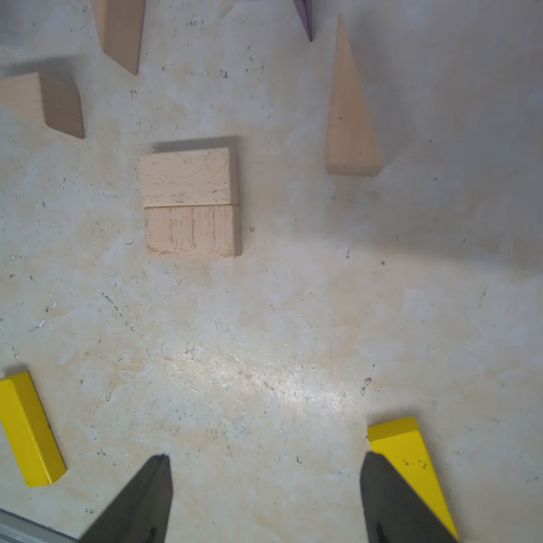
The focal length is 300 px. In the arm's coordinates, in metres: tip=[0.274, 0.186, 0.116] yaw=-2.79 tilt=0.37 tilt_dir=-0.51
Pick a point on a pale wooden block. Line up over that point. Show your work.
Pale wooden block: pixel (185, 178)
Where the gripper would land: (311, 335)
Error right in the picture ≈ -0.074 m
Error up in the picture ≈ 0.088 m
Picture right, in the arm's axes = (cos(yaw), sin(yaw)) = (cos(-2.79), sin(-2.79)) = (-0.939, -0.344)
Picture up, in the arm's axes = (-sin(yaw), cos(yaw)) = (0.344, -0.939)
Move = error right * picture right + error up * picture up = -0.074 * (-0.939, -0.344) + 0.088 * (0.344, -0.939) = (0.100, -0.057) m
Goal = tip + move = (0.274, 0.186) + (0.100, -0.057) = (0.374, 0.129) m
Distance to move = sqrt(0.100^2 + (-0.057)^2) = 0.115 m
Lined up before moving (within 0.02 m)? 0.115 >= 0.02, so no
